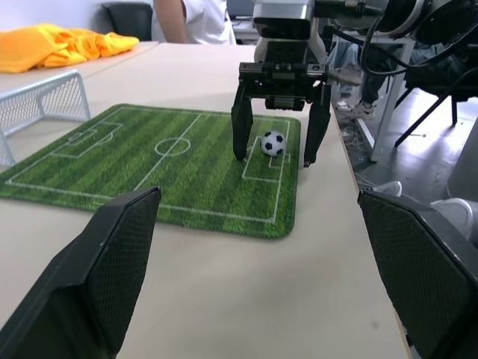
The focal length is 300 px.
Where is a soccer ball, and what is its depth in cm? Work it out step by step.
Pixel: (272, 141)
Opposite edges: (261, 143), (286, 143)
Size in pixels = 286 - 261 = 25 px
Actual size ~ 2.3 cm
Distance = focal length * actual size / size in pixels = 300 * 2.3 / 25 = 27.6 cm
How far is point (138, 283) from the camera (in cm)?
8.2
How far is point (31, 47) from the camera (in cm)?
58.7
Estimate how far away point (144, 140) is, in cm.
29.3
